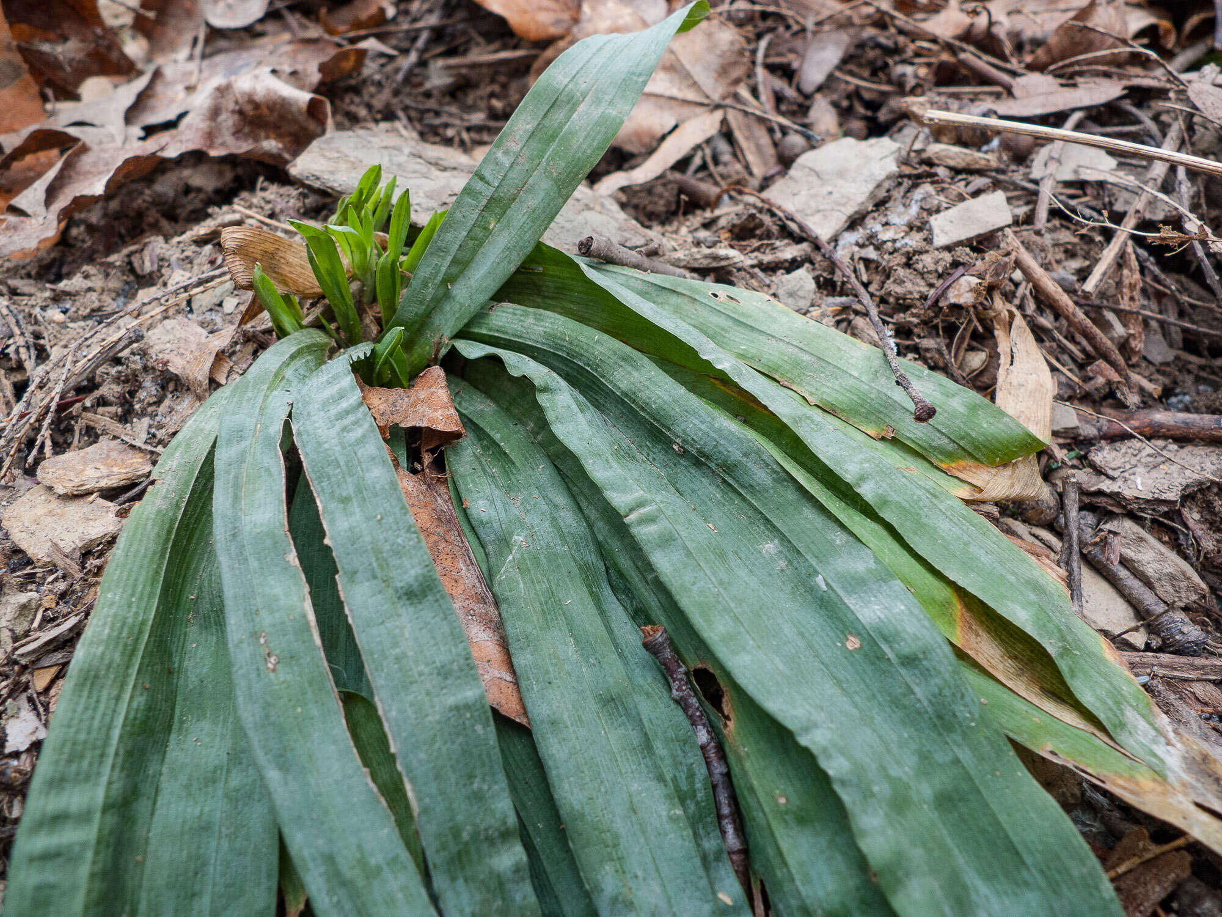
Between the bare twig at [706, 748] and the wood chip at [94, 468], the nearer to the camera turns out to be the bare twig.
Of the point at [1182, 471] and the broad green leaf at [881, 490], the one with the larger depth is the point at [1182, 471].
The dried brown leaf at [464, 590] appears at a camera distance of 235 mm.
